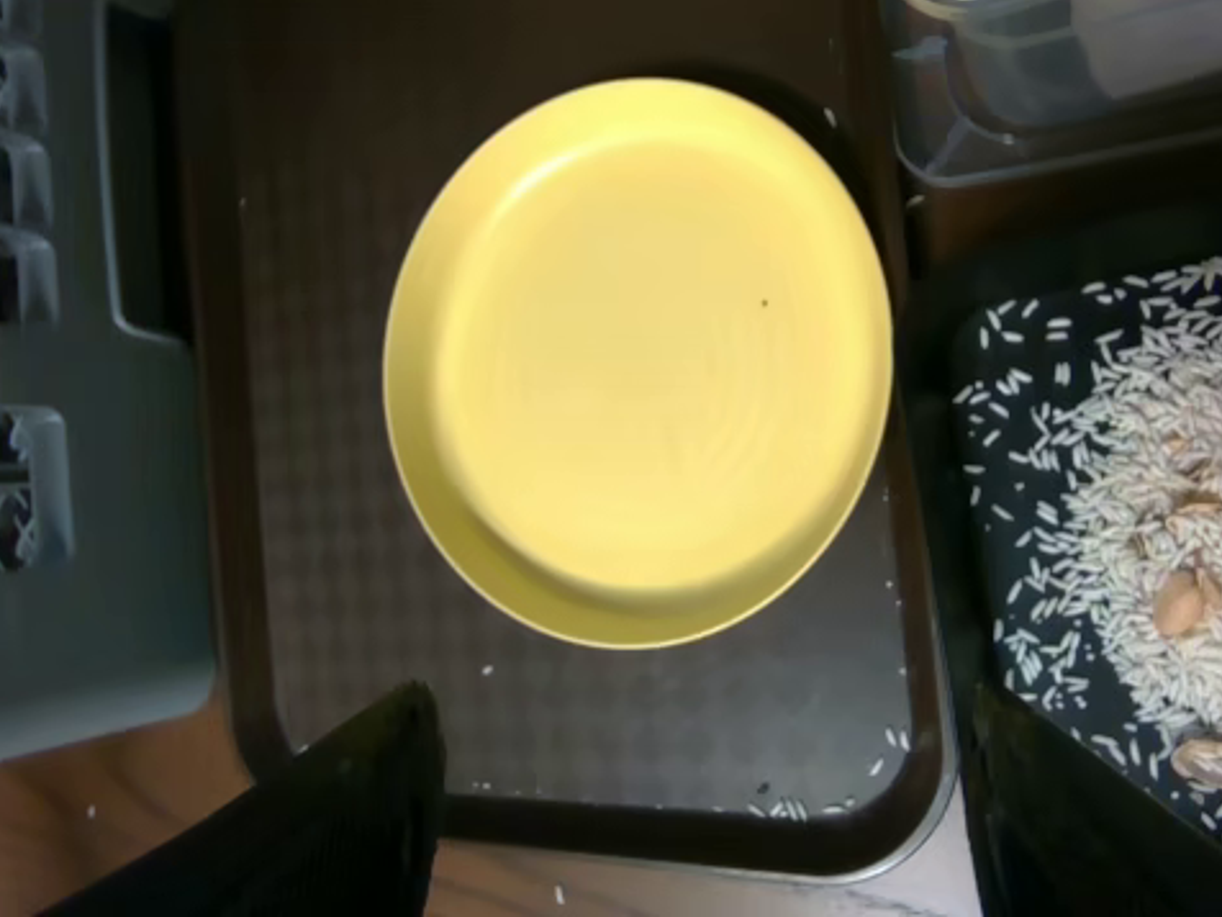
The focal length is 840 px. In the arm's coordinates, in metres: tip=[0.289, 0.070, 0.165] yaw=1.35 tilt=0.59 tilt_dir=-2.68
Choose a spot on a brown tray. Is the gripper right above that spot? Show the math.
Brown tray: pixel (617, 748)
Going straight down, the gripper lands at: (913, 576)
Offset right in the picture ≈ -0.102 m
Offset up in the picture ≈ -0.067 m
Picture right, in the arm's axes = (cos(yaw), sin(yaw)) = (cos(1.35), sin(1.35)) = (0.219, 0.976)
Picture up, in the arm's axes = (-sin(yaw), cos(yaw)) = (-0.976, 0.219)
Move = offset right * picture right + offset up * picture up = -0.102 * (0.219, 0.976) + (-0.067) * (-0.976, 0.219) = (0.043, -0.114) m
Goal = tip + move = (0.289, 0.070) + (0.043, -0.114) = (0.332, -0.044) m
Distance to move = sqrt(0.043^2 + (-0.114)^2) = 0.122 m
Lined up (within 0.02 m)? 0.122 >= 0.02, so no
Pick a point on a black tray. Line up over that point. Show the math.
Black tray: pixel (1064, 818)
Going straight down, the gripper lands at: (913, 576)
Offset right in the picture ≈ 0.039 m
Offset up in the picture ≈ 0.005 m (measured in the arm's xy plane; from this camera angle, the point appears below the landing spot)
Picture right, in the arm's axes = (cos(yaw), sin(yaw)) = (cos(1.35), sin(1.35)) = (0.219, 0.976)
Picture up, in the arm's axes = (-sin(yaw), cos(yaw)) = (-0.976, 0.219)
Move = offset right * picture right + offset up * picture up = 0.039 * (0.219, 0.976) + 0.005 * (-0.976, 0.219) = (0.004, 0.039) m
Goal = tip + move = (0.289, 0.070) + (0.004, 0.039) = (0.293, 0.109) m
Distance to move = sqrt(0.004^2 + 0.039^2) = 0.039 m
Already lined up (within 0.02 m)? 0.039 >= 0.02, so no
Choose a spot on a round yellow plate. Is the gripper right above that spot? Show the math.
Round yellow plate: pixel (635, 360)
Going straight down, the gripper lands at: (913, 576)
Offset right in the picture ≈ -0.094 m
Offset up in the picture ≈ 0.069 m
Picture right, in the arm's axes = (cos(yaw), sin(yaw)) = (cos(1.35), sin(1.35)) = (0.219, 0.976)
Picture up, in the arm's axes = (-sin(yaw), cos(yaw)) = (-0.976, 0.219)
Move = offset right * picture right + offset up * picture up = -0.094 * (0.219, 0.976) + 0.069 * (-0.976, 0.219) = (-0.088, -0.077) m
Goal = tip + move = (0.289, 0.070) + (-0.088, -0.077) = (0.201, -0.007) m
Distance to move = sqrt((-0.088)^2 + (-0.077)^2) = 0.117 m
Lined up (within 0.02 m)? 0.117 >= 0.02, so no
